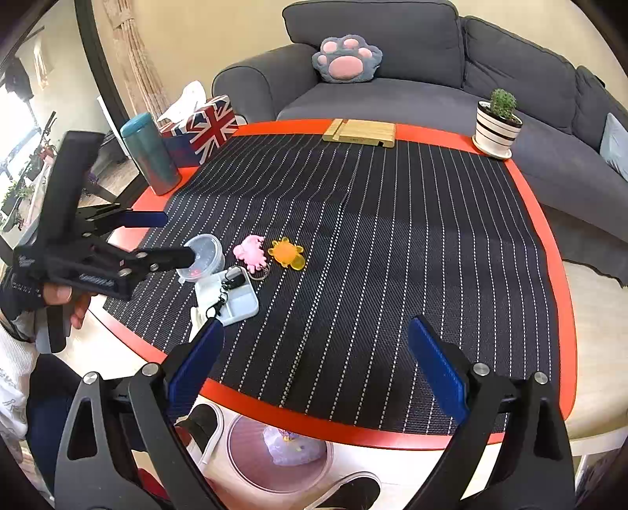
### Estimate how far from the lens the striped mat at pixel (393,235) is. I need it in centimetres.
26 centimetres.

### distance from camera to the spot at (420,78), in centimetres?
77 centimetres.

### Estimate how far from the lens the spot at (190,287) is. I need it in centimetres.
25 centimetres.

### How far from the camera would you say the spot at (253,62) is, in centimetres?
55 centimetres.

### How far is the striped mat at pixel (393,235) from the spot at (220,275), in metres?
0.19 metres.

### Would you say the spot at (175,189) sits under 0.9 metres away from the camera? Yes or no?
Yes.

